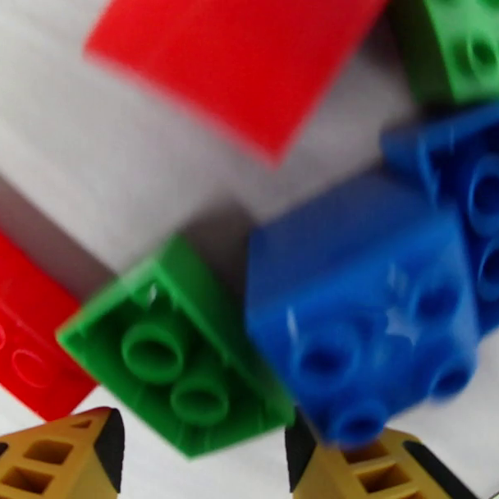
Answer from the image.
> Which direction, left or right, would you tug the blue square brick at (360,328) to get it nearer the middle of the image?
left
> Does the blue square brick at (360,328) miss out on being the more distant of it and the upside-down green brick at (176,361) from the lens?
yes
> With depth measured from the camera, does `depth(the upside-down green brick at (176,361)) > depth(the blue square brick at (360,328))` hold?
yes
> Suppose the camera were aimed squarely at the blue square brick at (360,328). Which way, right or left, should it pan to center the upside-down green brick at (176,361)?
left
